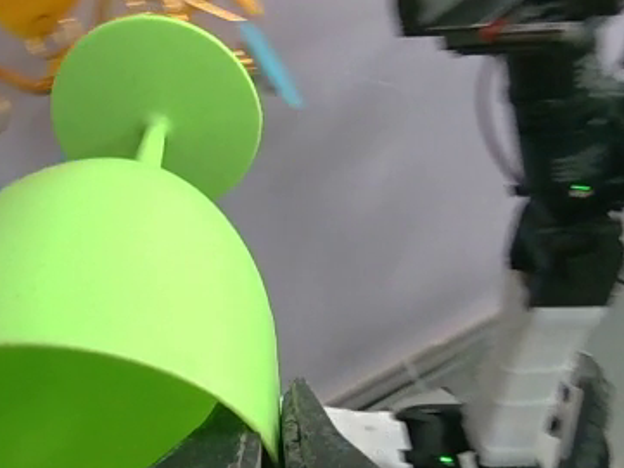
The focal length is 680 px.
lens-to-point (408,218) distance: 77.7 cm
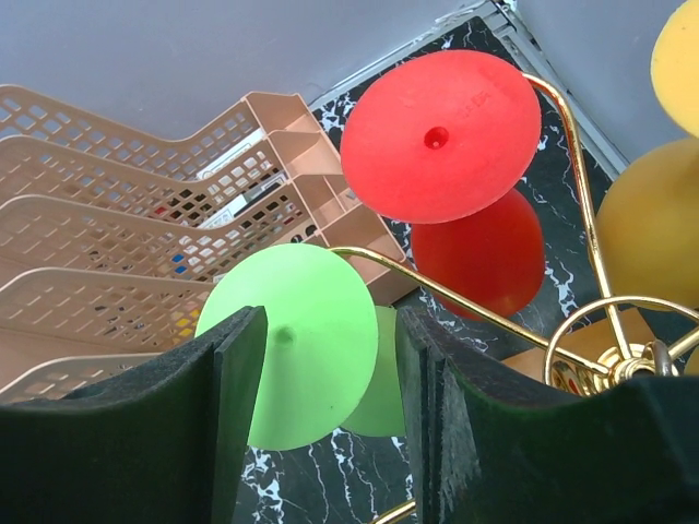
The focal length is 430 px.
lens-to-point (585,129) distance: 49.3 cm
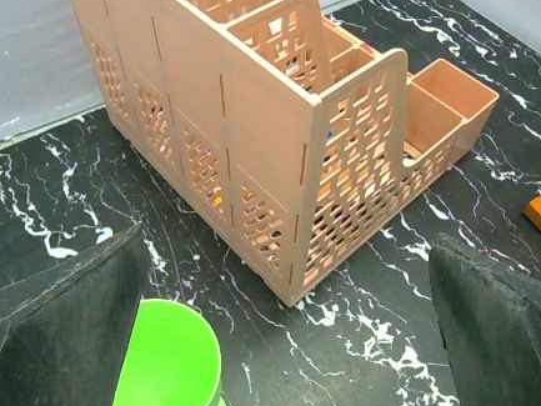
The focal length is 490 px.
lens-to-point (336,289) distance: 49.0 cm
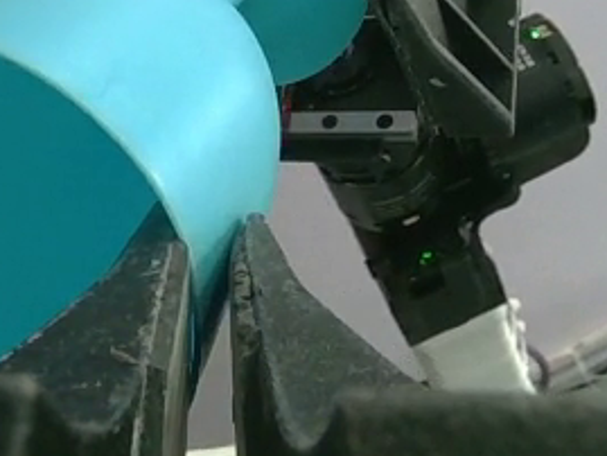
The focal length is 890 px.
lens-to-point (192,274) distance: 11.5 cm
